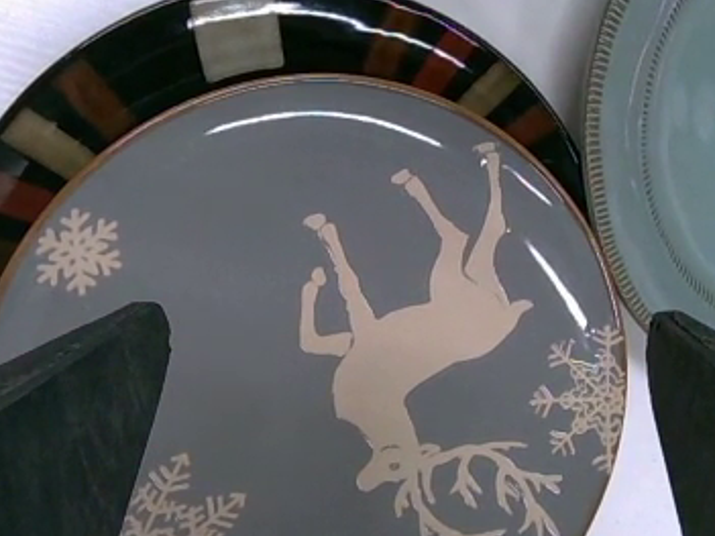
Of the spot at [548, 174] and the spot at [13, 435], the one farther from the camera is the spot at [548, 174].
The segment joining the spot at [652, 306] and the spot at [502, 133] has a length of 3 in.
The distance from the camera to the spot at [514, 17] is 11 in.
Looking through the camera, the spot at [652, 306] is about 11 in away.
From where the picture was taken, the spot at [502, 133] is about 10 in away.
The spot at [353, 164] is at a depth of 10 in.
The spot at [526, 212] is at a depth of 11 in.
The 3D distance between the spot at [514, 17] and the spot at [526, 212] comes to 3 in.
